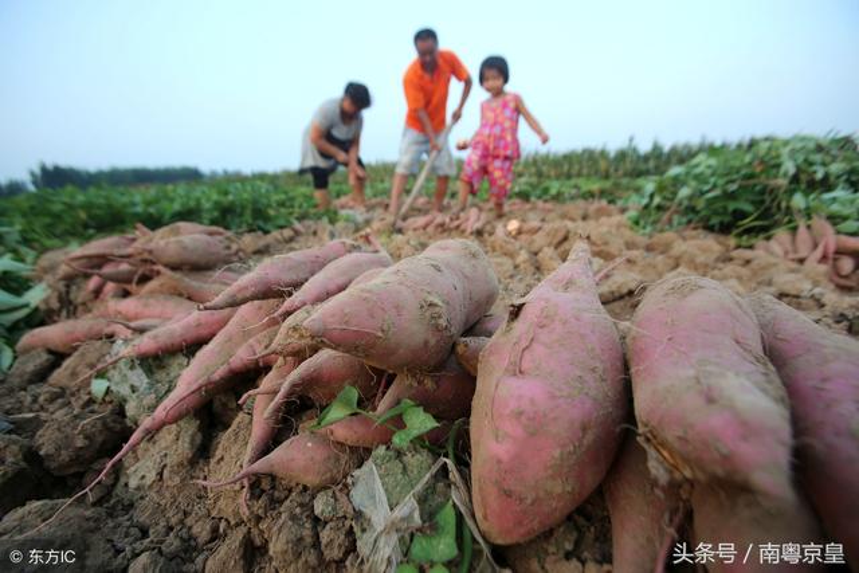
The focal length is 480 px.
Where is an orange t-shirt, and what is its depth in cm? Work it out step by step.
Position in the image: (431, 90)
Edge pixels: (412, 128), (450, 51)
Size in pixels = sqrt((450 - 412)^2 + (128 - 51)^2) = 86 px
Physical size ≈ 60.4 cm
Distance from the camera = focal length * physical size / size in pixels = 480 * 60.4 / 86 = 337.1 cm
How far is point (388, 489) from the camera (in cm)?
112.9
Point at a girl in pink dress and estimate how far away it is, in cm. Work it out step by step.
Position in the image: (495, 137)
Edge pixels: (495, 211), (506, 61)
Size in pixels = sqrt((506 - 495)^2 + (211 - 61)^2) = 150 px
Physical size ≈ 101.4 cm
Distance from the camera = focal length * physical size / size in pixels = 480 * 101.4 / 150 = 324.5 cm
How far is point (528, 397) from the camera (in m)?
1.046
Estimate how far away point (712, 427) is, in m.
0.916
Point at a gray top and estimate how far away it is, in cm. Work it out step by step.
Position in the image: (328, 126)
Edge pixels: (302, 168), (341, 98)
Size in pixels = sqrt((341 - 302)^2 + (168 - 98)^2) = 80 px
Physical size ≈ 61.3 cm
Distance from the camera = focal length * physical size / size in pixels = 480 * 61.3 / 80 = 367.8 cm
